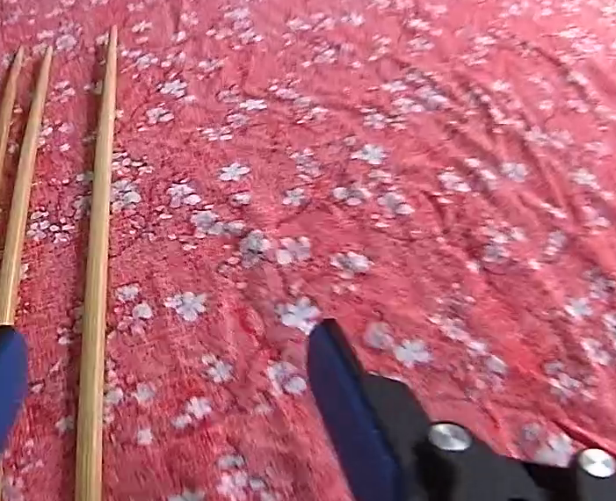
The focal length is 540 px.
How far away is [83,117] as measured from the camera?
0.227 metres

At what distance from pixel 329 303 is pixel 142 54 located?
6.71 inches

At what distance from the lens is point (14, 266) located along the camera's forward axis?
17.1 centimetres

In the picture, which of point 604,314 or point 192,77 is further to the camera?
point 192,77

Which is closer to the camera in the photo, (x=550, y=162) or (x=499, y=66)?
(x=550, y=162)

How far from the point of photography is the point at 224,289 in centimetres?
17.7

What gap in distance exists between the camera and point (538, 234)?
0.196 meters

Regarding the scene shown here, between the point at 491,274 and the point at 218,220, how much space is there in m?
0.101

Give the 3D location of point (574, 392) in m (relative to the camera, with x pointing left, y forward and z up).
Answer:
(-0.090, 0.160, -0.047)

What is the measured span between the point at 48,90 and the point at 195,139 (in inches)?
3.51

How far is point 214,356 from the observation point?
0.536 feet

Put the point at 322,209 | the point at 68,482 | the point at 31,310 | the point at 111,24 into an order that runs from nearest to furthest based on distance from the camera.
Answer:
the point at 68,482 < the point at 31,310 < the point at 322,209 < the point at 111,24

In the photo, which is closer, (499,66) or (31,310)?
(31,310)

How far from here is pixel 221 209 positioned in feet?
0.647

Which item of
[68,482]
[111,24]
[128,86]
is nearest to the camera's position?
[68,482]

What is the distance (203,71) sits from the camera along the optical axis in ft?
0.821

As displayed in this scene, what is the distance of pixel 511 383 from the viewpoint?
0.162 metres

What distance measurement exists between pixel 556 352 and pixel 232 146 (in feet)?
0.484

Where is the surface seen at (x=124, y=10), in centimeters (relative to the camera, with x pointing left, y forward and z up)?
(10.4, 28.5, 14.2)

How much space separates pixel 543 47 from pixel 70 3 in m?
0.291

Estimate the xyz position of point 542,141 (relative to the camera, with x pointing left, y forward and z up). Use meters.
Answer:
(-0.108, 0.226, 0.045)

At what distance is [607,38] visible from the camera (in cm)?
29.3

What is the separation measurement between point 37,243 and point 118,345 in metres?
0.056
